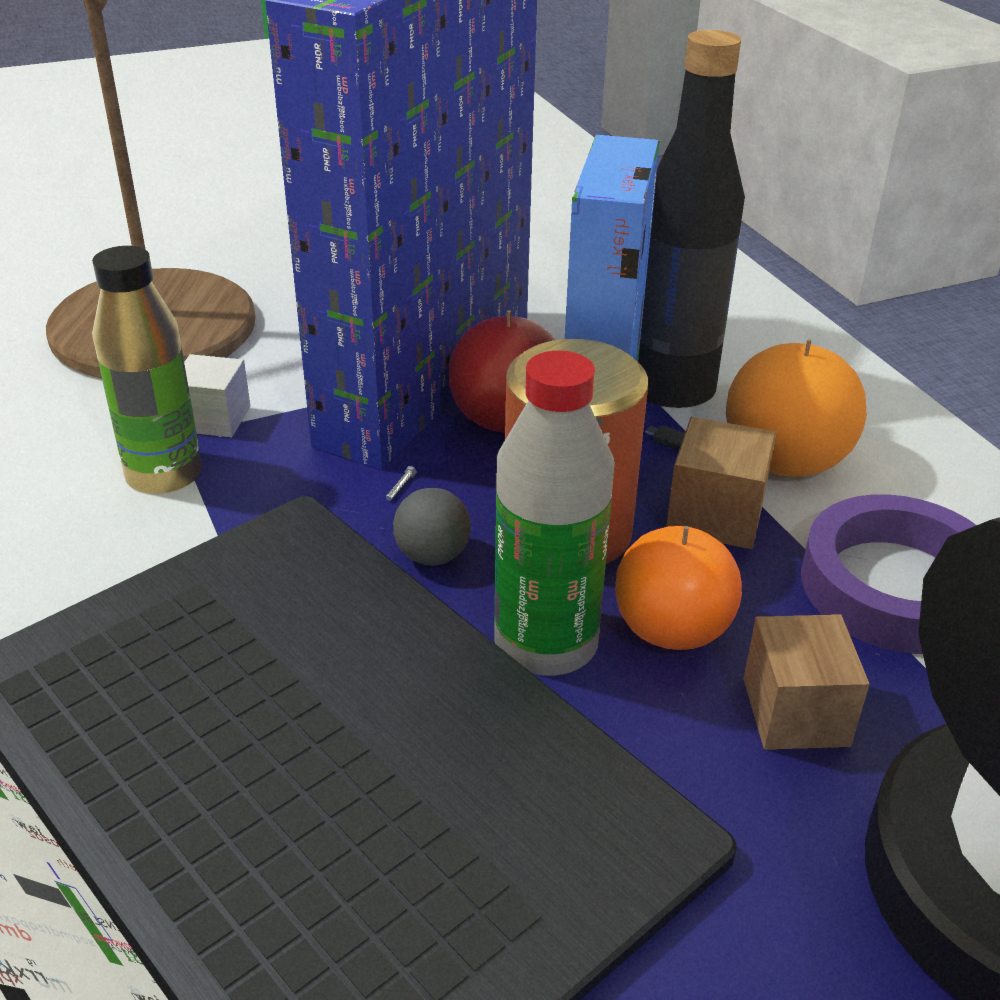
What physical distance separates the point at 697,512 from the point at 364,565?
0.189 m

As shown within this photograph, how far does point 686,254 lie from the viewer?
72.3cm

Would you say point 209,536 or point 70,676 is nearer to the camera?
point 70,676

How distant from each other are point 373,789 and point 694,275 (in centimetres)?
38.0

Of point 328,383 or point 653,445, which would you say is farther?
point 653,445

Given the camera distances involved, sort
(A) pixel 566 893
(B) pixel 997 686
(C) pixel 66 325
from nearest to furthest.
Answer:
1. (B) pixel 997 686
2. (A) pixel 566 893
3. (C) pixel 66 325

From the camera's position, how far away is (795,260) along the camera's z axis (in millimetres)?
2431

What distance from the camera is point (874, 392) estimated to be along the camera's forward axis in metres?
0.810

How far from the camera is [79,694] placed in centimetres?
56.4

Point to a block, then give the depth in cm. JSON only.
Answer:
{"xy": [217, 393], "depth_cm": 73.6}

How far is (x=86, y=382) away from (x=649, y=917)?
0.536 meters

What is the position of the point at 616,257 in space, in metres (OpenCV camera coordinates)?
(0.062, -0.129, 0.633)

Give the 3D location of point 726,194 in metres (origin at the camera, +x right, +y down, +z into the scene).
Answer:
(0.135, -0.182, 0.706)

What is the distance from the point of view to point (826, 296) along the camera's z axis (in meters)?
2.315

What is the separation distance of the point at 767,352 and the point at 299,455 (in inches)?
11.57

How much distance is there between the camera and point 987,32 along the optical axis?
2.190 meters

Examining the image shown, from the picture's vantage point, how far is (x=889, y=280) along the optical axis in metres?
2.274

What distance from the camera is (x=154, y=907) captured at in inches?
18.71
